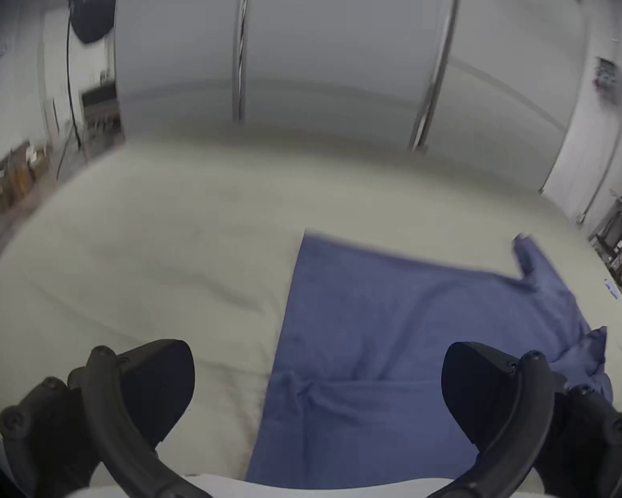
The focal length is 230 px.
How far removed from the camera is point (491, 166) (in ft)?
3.50

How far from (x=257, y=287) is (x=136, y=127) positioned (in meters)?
1.66

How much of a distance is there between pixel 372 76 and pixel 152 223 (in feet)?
3.72

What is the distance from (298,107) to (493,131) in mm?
1160

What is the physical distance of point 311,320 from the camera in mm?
248

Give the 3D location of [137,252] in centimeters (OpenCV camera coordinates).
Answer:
(-26.1, 0.9, 27.8)

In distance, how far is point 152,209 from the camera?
1.129ft

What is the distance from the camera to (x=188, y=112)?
3.457 ft

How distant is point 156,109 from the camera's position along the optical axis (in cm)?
102.5

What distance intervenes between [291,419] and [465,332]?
0.24 metres

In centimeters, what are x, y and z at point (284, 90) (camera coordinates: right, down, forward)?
(-14.7, -81.3, 97.2)

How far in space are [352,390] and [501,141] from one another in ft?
5.12

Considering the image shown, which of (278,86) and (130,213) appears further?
(278,86)

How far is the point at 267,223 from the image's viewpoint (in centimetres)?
35.0

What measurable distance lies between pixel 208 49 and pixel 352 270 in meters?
1.32

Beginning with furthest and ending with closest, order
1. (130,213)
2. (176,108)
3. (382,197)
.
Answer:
(176,108) → (382,197) → (130,213)

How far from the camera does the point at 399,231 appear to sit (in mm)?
370

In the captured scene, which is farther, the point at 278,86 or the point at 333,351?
the point at 278,86

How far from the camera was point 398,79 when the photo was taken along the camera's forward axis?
2.831 feet

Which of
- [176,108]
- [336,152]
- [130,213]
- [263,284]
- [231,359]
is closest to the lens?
[231,359]

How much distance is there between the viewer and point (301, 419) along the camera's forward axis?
17.5cm

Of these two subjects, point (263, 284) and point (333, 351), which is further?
point (263, 284)

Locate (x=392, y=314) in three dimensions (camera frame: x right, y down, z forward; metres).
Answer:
(0.100, 0.082, 0.261)
